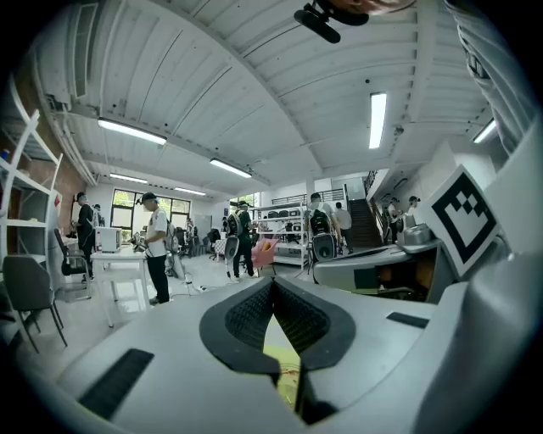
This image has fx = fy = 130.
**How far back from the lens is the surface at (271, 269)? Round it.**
11 feet

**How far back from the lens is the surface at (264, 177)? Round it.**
15 feet

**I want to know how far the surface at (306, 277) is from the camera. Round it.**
9 feet

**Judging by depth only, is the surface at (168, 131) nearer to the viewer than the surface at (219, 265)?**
Yes

